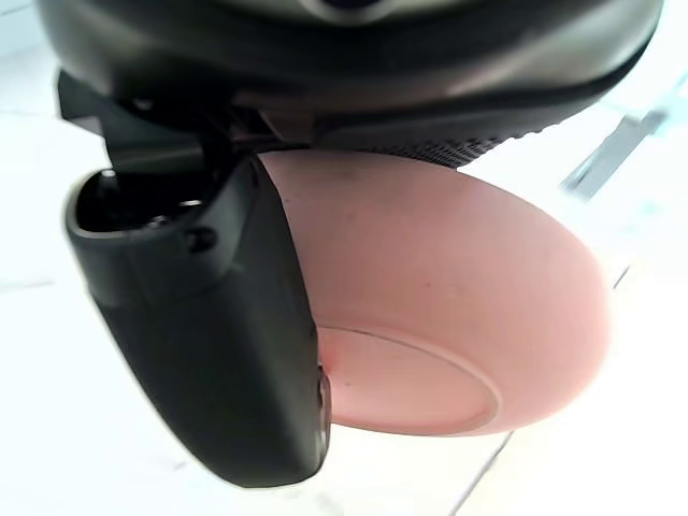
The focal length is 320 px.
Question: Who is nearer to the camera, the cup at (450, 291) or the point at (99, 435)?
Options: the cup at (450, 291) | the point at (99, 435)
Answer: the cup at (450, 291)

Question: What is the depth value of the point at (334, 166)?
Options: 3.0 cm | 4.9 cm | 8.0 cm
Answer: 8.0 cm

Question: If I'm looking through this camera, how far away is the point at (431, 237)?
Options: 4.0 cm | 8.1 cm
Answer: 8.1 cm

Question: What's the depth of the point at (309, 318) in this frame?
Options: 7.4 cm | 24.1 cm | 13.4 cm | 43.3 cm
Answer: 7.4 cm

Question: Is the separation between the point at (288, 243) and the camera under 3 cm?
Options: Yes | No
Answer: No

